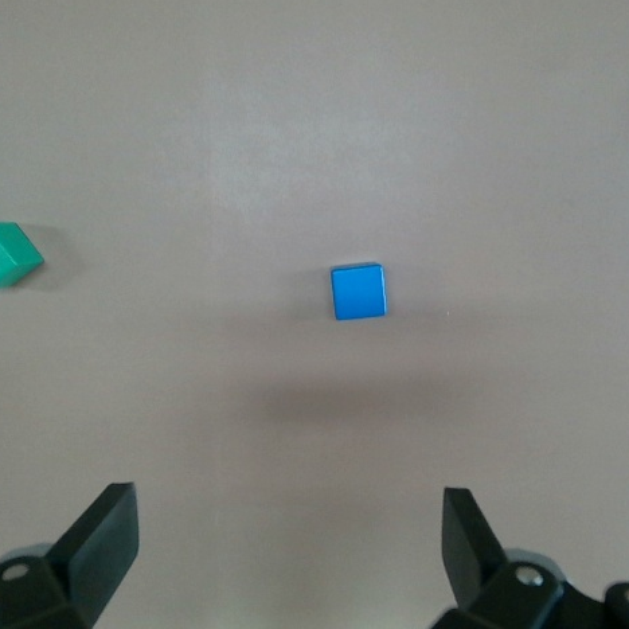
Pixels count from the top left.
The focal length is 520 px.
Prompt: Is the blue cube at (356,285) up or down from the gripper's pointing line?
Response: up

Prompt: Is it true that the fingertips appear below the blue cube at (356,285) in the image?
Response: yes

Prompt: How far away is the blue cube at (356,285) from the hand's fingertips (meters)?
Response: approximately 0.351 m

